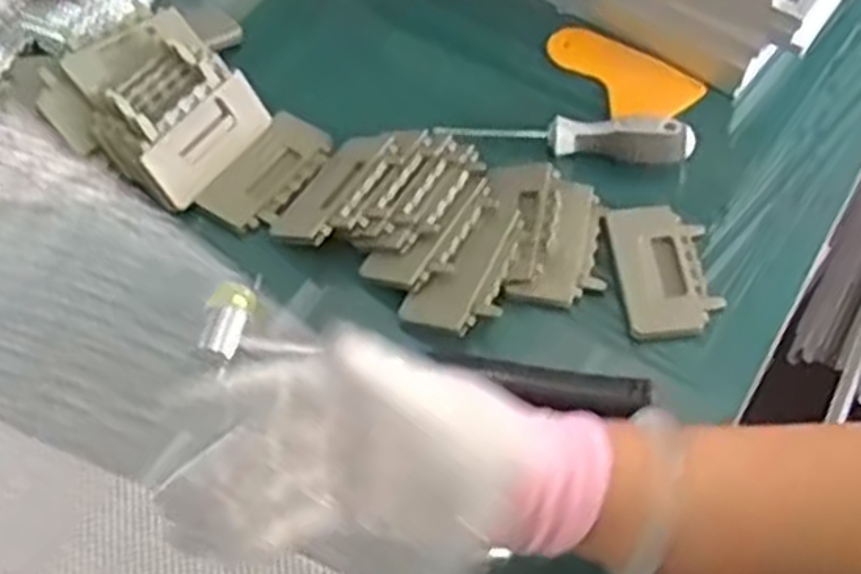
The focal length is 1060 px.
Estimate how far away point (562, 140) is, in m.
0.65
